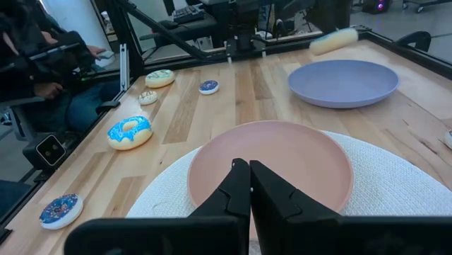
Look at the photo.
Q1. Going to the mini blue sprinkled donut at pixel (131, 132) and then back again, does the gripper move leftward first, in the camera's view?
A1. yes

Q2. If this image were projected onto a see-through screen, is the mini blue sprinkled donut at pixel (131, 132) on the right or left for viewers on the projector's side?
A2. left

